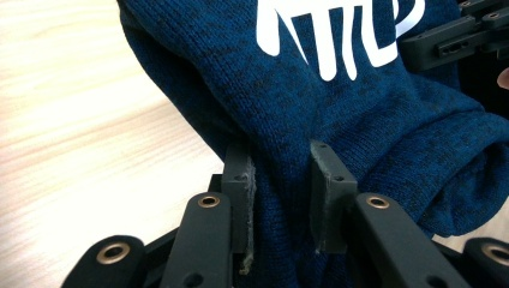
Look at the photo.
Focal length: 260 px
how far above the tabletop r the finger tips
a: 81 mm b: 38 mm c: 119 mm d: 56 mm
c
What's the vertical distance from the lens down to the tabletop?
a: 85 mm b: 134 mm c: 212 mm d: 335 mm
c
